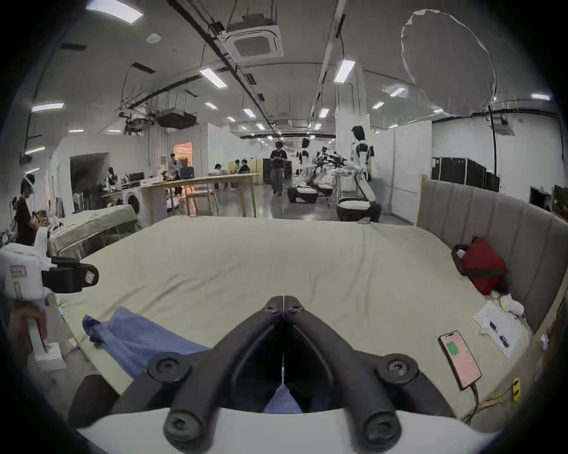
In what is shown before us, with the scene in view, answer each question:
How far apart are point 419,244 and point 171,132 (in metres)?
9.051

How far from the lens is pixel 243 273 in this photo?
53.1cm

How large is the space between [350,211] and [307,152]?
6.308ft

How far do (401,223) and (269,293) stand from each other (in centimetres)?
291.4

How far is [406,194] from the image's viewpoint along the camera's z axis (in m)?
2.460

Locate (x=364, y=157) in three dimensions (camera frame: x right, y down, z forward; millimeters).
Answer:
(1158, -1013, 2106)

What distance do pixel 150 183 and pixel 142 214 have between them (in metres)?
0.516

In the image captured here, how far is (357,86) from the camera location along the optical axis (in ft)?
13.601

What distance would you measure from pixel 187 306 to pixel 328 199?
14.254 ft

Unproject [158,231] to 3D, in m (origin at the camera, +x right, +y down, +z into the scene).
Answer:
(-0.839, 0.028, 0.917)

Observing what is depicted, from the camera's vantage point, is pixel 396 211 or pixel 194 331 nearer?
pixel 194 331

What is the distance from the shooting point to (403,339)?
10.13 inches

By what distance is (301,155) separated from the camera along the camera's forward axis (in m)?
3.564

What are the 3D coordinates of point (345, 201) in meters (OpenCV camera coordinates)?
(0.978, -0.422, 2.561)

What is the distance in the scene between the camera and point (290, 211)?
11.064 feet

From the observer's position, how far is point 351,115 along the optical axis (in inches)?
182.56

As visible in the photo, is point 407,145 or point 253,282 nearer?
point 253,282

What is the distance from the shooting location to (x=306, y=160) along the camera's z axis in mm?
3603

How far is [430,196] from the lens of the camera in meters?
0.814

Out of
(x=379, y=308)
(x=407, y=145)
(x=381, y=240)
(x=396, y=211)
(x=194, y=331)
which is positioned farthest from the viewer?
(x=396, y=211)

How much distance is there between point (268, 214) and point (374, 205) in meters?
1.910

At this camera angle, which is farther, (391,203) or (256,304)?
(391,203)

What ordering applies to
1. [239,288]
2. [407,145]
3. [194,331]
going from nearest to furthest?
[194,331], [239,288], [407,145]
